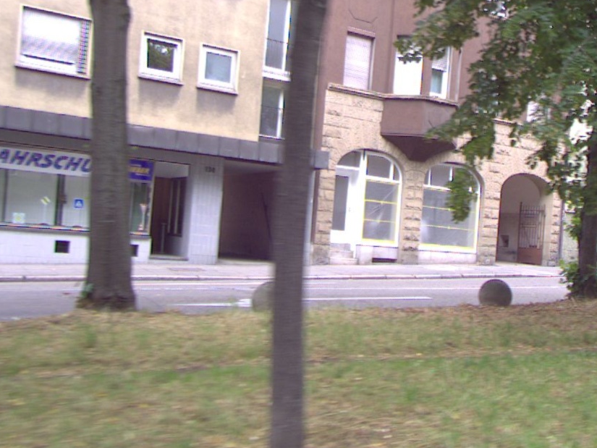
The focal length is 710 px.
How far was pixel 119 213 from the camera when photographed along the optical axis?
7599 millimetres

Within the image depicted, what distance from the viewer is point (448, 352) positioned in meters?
6.24

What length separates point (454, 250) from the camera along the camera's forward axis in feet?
74.6

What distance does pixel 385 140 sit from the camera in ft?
69.4

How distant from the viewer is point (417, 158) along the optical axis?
21.6 meters

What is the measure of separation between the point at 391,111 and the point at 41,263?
10.5 meters

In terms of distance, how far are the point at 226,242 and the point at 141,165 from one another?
7631mm

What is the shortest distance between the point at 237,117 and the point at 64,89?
4.36 meters

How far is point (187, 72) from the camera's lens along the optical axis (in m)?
18.4

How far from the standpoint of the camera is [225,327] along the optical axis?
22.2ft

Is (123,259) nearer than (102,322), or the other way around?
(102,322)

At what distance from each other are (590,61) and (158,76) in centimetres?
1191

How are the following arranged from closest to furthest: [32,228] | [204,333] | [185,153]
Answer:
[204,333], [32,228], [185,153]

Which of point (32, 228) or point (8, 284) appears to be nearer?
point (8, 284)

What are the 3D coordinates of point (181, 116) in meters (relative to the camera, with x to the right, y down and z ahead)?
(-2.94, -2.63, 18.36)

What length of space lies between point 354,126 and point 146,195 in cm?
619

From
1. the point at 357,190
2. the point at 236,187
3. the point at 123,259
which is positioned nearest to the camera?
the point at 123,259

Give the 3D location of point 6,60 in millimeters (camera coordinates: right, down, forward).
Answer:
(-6531, -3529, 16489)

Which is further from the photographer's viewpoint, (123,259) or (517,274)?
(517,274)

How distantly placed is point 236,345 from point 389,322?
2.01 meters

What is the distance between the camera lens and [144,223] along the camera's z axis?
1825 cm

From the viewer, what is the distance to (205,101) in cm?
1864

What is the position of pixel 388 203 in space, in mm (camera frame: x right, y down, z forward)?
(2832, -610, 22022)
